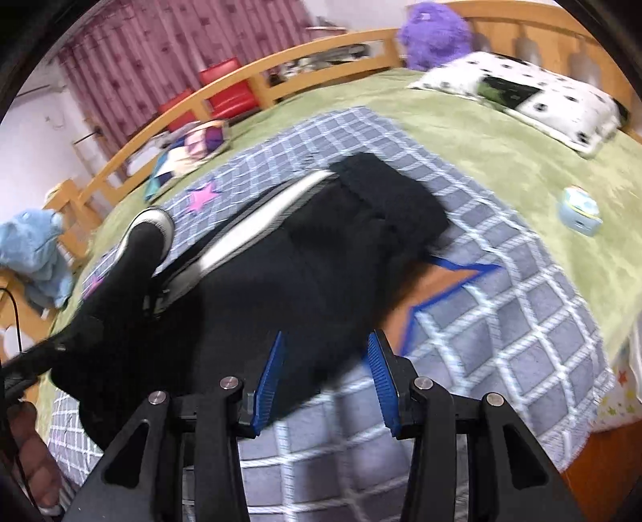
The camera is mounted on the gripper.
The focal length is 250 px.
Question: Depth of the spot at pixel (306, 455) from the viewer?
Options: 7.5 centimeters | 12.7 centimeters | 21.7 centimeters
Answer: 12.7 centimeters

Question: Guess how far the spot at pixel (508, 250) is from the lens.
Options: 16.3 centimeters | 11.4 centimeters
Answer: 16.3 centimeters

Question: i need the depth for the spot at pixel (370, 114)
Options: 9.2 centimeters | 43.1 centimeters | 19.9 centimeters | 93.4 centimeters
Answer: 43.1 centimeters

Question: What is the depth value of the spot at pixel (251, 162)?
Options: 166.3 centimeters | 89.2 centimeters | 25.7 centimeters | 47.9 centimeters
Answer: 47.9 centimeters

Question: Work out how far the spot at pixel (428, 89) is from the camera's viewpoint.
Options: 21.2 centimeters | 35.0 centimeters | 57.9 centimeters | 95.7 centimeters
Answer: 57.9 centimeters

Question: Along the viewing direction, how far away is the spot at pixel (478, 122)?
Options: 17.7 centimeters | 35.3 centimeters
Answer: 35.3 centimeters

